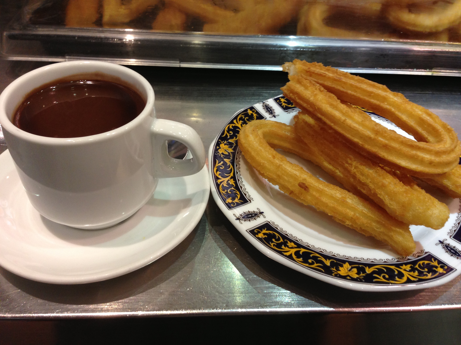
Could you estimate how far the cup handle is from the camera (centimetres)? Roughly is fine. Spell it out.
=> Nineteen centimetres.
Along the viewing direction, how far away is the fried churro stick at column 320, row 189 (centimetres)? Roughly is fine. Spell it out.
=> Twenty-two centimetres.
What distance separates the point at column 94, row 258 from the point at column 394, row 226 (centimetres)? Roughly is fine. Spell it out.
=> Sixteen centimetres.
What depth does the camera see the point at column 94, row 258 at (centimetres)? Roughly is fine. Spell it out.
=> Seventeen centimetres.
